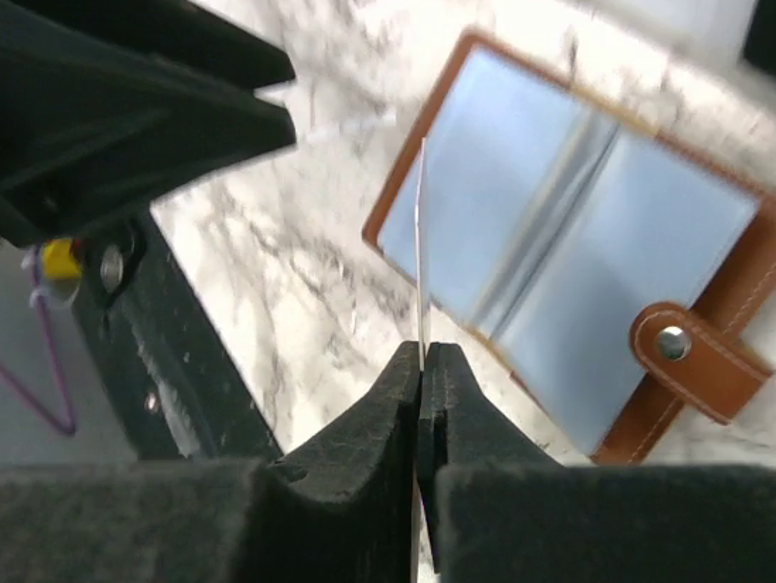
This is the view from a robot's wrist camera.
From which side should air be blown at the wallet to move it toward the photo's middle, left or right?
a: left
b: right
b: right
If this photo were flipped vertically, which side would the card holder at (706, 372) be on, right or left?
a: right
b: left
a: right
